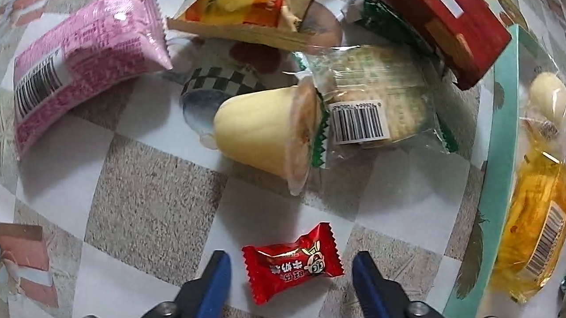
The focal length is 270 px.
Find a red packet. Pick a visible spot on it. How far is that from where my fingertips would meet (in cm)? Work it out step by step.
Where the fingertips would meet: pixel (288, 258), depth ≈ 13.1 cm
Red packet: pixel (274, 267), depth ≈ 11.4 cm
Ahead = object depth - fingertip depth = 11.4 - 13.1 = -1.7 cm
Right of the fingertips ≈ -0.6 cm
Down from the fingertips ≈ 0.0 cm
Straight-line distance = √(ahead² + right² + down²) = √((-1.7)² + (-0.6)² + 0.0²) = 1.8 cm
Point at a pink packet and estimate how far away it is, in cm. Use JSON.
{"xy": [112, 40], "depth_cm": 8.6}
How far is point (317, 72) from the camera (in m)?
0.114
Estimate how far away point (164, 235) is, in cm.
12.1
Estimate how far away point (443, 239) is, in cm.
14.3
